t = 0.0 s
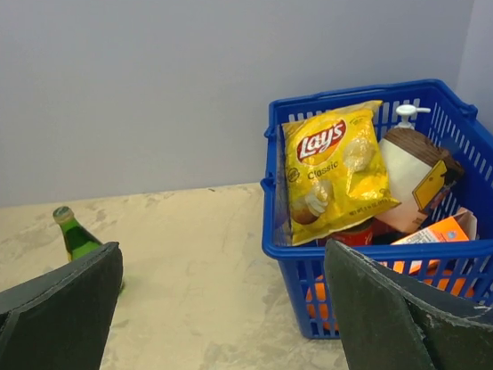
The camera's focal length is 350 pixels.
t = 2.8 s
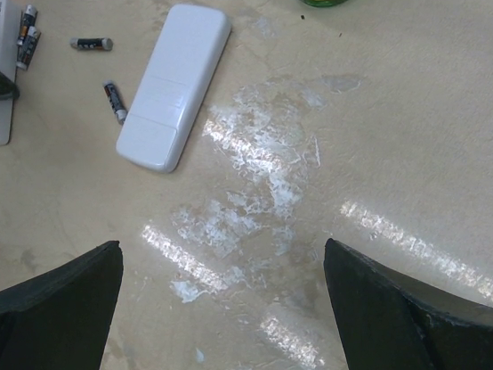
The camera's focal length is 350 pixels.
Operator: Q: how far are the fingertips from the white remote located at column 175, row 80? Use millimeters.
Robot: approximately 171 millimeters
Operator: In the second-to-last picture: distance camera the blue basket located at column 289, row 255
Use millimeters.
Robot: approximately 340 millimeters
